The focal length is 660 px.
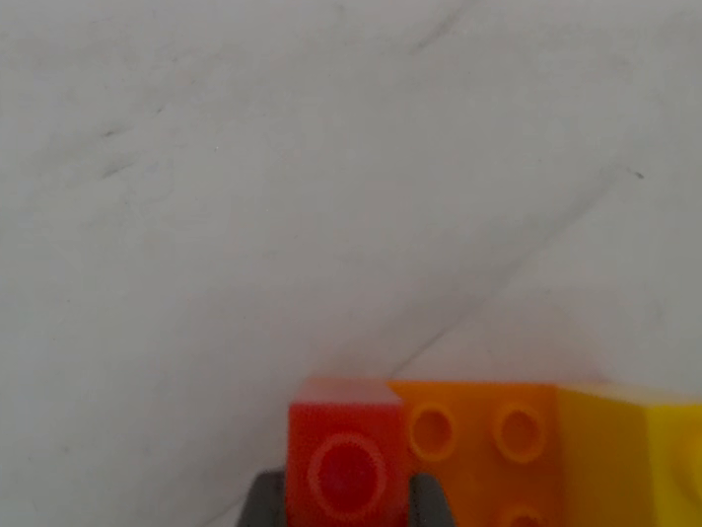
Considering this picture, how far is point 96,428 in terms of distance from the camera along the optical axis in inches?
5.38

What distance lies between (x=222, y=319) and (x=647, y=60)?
0.109 metres

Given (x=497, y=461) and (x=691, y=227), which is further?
(x=691, y=227)

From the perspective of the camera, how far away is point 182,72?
14.4 cm

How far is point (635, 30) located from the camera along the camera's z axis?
0.149 meters

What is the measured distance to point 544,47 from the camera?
0.147m

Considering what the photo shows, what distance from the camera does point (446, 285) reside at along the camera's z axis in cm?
14.2

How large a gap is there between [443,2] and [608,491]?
99mm

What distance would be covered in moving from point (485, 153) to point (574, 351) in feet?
0.139

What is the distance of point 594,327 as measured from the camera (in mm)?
142

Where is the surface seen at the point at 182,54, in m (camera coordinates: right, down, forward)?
(-0.038, -0.045, 0.144)

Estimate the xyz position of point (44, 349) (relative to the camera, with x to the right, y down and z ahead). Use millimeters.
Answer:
(-62, 15, 137)

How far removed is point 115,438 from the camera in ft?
0.448

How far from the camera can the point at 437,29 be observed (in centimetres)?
14.7

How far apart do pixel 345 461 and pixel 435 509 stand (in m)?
0.011

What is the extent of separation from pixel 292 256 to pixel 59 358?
50 mm

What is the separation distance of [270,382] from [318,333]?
0.52 inches

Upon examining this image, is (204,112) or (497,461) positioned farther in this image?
(204,112)

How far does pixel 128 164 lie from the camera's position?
0.141m

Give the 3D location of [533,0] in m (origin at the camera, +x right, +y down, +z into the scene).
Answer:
(0.043, -0.058, 0.148)
